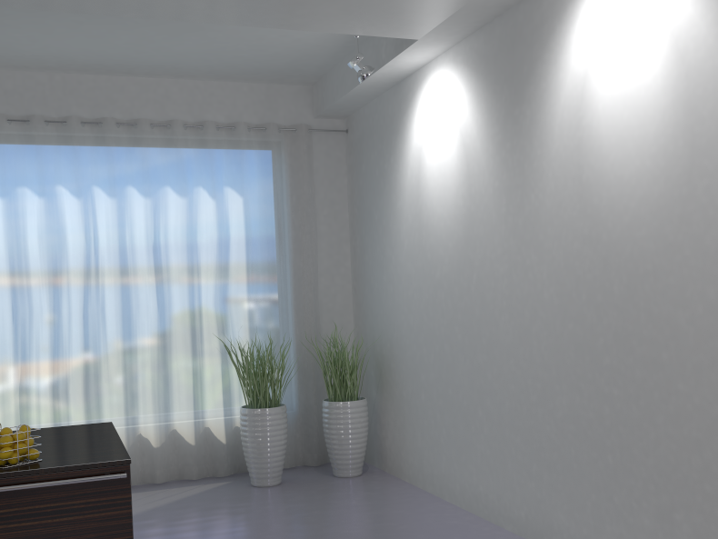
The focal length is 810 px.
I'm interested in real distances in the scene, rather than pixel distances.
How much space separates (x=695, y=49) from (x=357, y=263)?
4.26m

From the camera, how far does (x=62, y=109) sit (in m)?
6.76

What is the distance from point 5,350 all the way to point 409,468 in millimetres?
3383

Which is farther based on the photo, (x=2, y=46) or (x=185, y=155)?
(x=185, y=155)

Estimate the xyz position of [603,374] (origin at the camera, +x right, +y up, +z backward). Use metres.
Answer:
(1.26, -0.54, -4.13)

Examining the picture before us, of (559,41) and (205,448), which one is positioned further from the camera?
(205,448)

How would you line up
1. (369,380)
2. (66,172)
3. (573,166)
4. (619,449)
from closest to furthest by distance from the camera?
(619,449)
(573,166)
(66,172)
(369,380)

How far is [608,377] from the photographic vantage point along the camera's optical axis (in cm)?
410

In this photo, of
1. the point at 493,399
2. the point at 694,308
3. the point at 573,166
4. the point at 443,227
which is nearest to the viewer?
the point at 694,308

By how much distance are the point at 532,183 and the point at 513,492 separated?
1.90 m

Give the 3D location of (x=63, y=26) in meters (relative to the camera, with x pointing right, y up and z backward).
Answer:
(-2.07, 1.70, -5.69)

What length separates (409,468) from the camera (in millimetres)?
6454

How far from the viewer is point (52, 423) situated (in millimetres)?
6487

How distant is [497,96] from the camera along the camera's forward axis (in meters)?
5.05

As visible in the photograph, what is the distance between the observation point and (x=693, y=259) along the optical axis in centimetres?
355

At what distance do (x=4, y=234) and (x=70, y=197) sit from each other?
596mm

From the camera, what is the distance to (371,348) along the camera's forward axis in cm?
716

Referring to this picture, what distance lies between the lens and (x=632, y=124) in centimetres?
390

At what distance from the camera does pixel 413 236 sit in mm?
6274

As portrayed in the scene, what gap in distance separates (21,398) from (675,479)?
500 cm

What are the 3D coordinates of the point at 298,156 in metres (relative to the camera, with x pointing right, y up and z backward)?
(-0.55, 1.02, -7.37)

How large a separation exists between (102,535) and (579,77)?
324 centimetres

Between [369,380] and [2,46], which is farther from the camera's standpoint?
[369,380]
